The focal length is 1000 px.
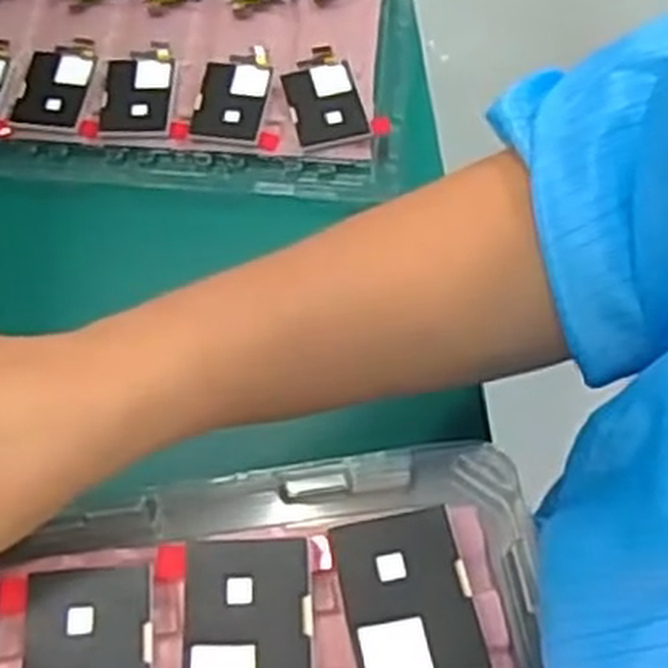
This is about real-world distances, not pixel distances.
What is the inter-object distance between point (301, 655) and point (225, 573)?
0.098ft

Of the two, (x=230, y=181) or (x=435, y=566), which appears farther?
(x=230, y=181)

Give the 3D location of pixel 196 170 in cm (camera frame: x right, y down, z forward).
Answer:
(-6.6, -7.8, 47.3)

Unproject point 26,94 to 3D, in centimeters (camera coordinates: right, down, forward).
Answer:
(-15.2, -11.8, 47.8)

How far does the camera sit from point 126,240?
459mm

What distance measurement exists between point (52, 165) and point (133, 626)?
26.0 centimetres

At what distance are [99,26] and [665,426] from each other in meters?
0.362

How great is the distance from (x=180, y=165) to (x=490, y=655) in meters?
0.277

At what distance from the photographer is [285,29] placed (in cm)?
50.0

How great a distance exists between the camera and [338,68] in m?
0.487

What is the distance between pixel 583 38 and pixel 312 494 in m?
1.341

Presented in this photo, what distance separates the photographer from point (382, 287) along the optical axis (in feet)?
1.033

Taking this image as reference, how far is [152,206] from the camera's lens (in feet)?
1.521

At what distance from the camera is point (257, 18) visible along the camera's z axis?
1.660 feet

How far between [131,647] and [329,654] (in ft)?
0.176

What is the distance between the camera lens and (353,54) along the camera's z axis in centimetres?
49.5

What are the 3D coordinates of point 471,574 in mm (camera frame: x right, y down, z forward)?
(38, 66, 293)

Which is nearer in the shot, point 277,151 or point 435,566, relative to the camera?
point 435,566

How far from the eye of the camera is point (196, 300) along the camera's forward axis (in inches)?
12.03

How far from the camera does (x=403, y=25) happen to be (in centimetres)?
51.8

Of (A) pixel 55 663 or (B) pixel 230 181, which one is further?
(B) pixel 230 181
